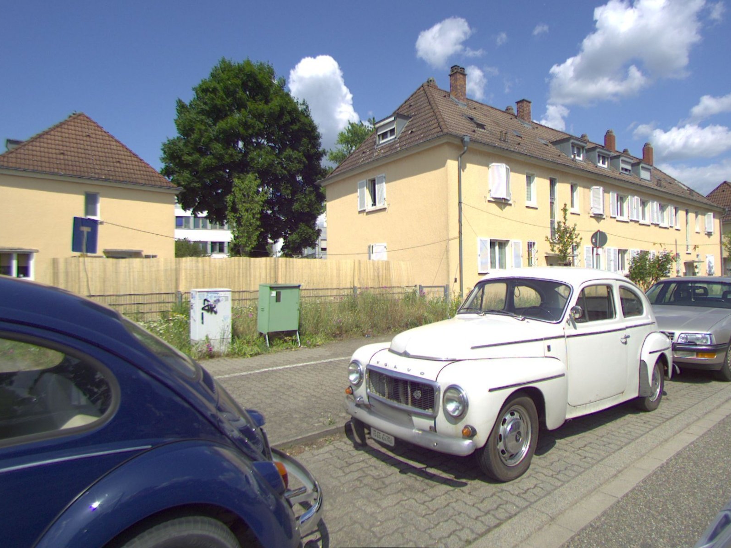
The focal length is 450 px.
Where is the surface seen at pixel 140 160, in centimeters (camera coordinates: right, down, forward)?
(-1222, -595, 2520)

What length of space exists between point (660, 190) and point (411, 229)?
1790 cm

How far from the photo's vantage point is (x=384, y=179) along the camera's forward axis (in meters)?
19.4

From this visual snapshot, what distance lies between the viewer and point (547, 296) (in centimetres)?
580

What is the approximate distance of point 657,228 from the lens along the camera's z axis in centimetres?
2620

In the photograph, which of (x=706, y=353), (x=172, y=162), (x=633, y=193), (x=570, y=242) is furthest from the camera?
(x=172, y=162)

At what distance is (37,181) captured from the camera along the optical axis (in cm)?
2151

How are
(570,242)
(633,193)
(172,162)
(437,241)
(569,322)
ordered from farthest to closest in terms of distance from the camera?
1. (172,162)
2. (633,193)
3. (570,242)
4. (437,241)
5. (569,322)

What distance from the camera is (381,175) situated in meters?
19.6

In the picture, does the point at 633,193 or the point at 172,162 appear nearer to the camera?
the point at 633,193

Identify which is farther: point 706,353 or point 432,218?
point 432,218

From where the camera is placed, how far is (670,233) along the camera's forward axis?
89.3 feet

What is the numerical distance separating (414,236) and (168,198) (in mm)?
14698

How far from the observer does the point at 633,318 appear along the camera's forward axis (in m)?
4.51

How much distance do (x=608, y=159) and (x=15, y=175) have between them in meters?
29.8

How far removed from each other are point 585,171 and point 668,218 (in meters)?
10.4

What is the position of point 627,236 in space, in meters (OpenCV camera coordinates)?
(14.22, -1.95, 23.98)

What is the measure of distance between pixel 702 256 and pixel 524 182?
20147 mm

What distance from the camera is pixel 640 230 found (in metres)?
24.9

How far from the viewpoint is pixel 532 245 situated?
19156 millimetres

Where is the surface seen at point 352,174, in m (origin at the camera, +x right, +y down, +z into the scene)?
(-0.60, -4.52, 21.43)

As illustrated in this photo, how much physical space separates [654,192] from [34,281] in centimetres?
3080

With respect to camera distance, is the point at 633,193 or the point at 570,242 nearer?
the point at 570,242
